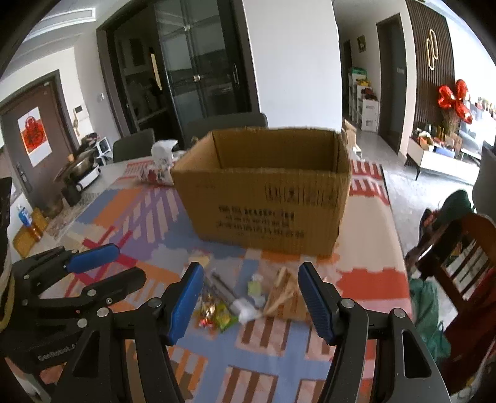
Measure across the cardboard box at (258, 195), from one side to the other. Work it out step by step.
Actual span ~ 20.1 cm
Edges: (255, 248), (263, 128)
Apparent span = sqrt((263 - 255)**2 + (248 - 128)**2) = 120 px
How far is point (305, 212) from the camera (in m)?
0.218
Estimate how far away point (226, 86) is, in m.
1.249
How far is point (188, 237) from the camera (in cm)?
35.0
